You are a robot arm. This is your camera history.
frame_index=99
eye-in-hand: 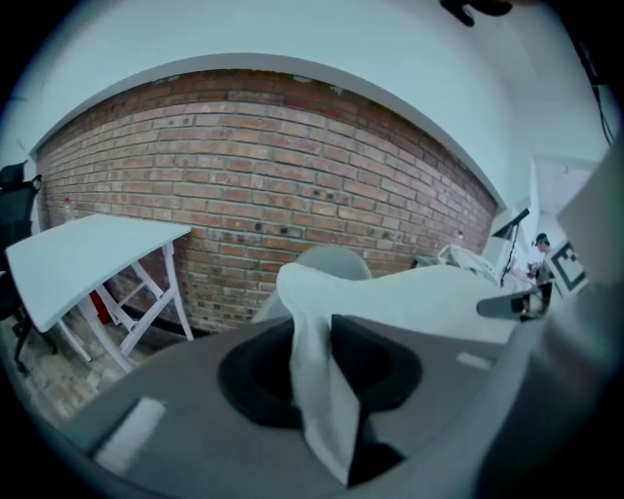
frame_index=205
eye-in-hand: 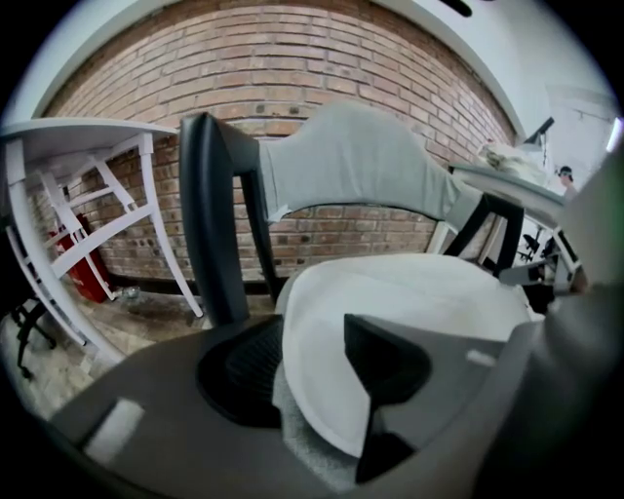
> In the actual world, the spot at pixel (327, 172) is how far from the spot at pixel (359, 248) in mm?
476
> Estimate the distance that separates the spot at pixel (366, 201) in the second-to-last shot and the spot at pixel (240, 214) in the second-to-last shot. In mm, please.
550
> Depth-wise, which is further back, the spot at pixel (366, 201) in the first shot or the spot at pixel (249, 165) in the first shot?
spot at pixel (366, 201) in the first shot
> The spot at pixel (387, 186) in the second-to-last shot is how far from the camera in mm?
631
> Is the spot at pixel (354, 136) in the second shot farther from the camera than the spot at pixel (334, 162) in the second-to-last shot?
no
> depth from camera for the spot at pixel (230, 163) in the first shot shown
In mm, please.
479
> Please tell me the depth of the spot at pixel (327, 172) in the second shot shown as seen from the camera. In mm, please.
293
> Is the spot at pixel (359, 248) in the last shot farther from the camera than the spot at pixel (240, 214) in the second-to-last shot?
yes
